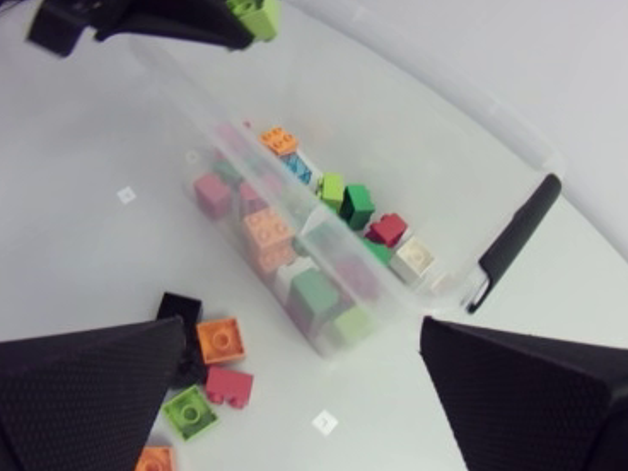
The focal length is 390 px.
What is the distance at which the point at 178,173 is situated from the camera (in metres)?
0.385

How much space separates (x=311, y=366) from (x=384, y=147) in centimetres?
20.1

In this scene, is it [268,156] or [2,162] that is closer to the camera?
[268,156]

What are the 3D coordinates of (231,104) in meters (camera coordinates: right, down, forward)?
(-0.079, -0.125, 0.352)

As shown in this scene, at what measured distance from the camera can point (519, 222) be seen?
6.94 inches

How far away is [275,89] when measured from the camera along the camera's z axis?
378 mm

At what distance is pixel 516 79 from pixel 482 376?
53.0 centimetres

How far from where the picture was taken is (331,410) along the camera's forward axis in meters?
0.285

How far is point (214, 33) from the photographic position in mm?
163

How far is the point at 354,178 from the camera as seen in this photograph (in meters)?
0.388

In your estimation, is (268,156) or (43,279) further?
(43,279)

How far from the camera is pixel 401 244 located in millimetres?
366

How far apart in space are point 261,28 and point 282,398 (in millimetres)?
257

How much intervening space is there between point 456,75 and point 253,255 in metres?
0.213

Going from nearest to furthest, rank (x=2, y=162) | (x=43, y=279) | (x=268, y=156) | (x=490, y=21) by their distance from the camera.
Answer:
(x=268, y=156) < (x=43, y=279) < (x=2, y=162) < (x=490, y=21)

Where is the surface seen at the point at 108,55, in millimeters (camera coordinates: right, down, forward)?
(-314, -274, 487)

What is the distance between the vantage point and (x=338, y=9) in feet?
1.002
